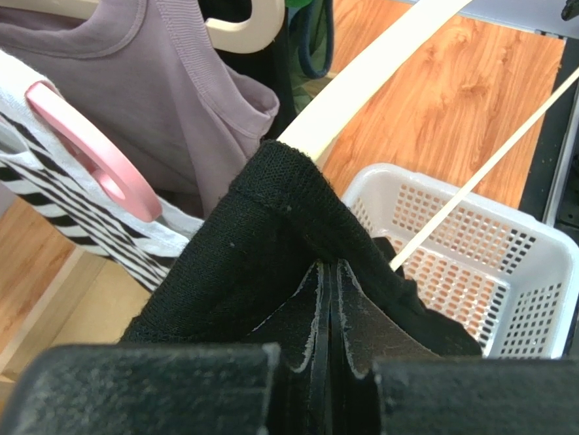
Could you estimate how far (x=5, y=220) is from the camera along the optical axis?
2.253 ft

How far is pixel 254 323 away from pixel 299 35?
1.364 feet

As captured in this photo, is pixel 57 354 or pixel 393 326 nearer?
pixel 57 354

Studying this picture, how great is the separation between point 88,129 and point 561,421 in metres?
0.160

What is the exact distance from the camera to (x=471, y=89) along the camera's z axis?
0.655m

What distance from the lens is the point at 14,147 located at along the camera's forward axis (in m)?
0.295

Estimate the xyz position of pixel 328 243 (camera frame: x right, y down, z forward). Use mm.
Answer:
(11, 7, 115)

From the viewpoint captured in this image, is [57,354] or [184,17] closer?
[57,354]

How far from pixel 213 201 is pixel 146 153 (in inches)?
3.24

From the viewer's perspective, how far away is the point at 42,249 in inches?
25.70

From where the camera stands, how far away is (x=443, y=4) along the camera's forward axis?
0.354 ft

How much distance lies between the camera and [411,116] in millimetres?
650

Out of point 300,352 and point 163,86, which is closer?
point 300,352

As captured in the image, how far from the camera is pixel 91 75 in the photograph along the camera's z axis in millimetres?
336

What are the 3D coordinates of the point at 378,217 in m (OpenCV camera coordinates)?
(0.118, 0.000, 0.550)

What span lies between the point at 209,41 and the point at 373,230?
37.1 centimetres

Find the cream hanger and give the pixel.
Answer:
(380, 59)

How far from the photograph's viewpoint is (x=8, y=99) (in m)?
0.154
